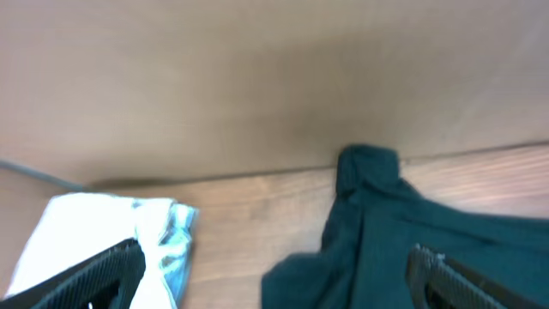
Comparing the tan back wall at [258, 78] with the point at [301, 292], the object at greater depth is the point at [301, 292].
